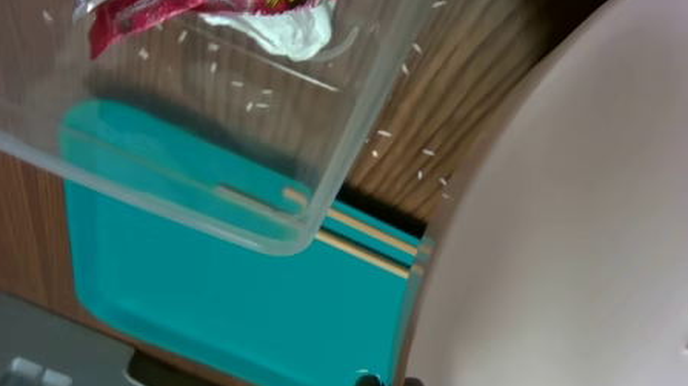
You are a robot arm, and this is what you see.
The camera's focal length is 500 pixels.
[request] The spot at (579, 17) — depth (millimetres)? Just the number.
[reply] 201
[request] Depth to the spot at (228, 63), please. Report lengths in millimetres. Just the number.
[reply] 268
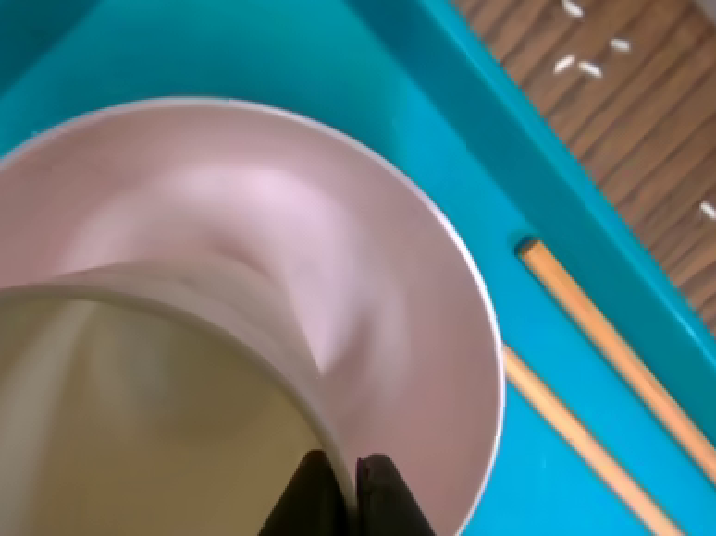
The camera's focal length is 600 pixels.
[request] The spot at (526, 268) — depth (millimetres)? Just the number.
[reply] 170
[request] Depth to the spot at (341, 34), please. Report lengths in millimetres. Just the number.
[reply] 151
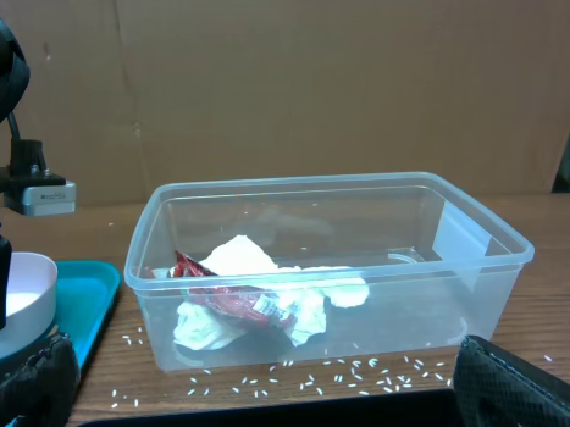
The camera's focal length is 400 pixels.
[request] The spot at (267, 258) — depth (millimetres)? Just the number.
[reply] 453
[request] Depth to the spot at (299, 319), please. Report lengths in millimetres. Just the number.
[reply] 312
